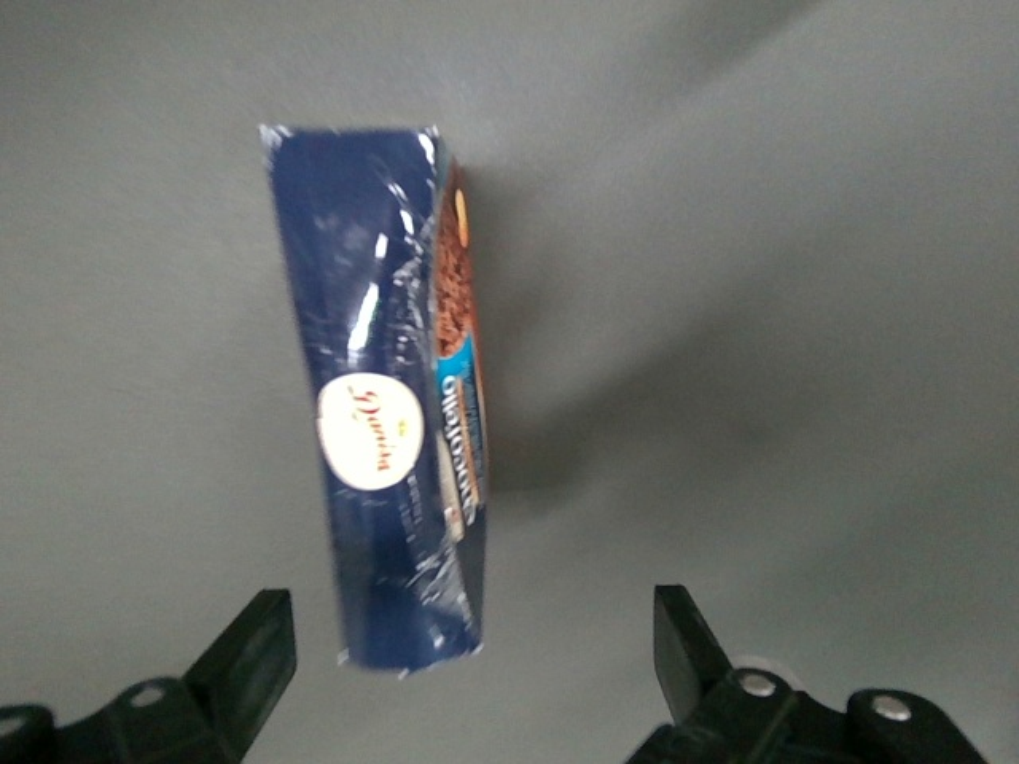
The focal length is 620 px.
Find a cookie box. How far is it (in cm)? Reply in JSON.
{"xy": [382, 462], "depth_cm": 13.9}
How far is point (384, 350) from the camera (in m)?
0.13
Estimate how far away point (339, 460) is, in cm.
13.8
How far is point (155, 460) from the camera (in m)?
0.27
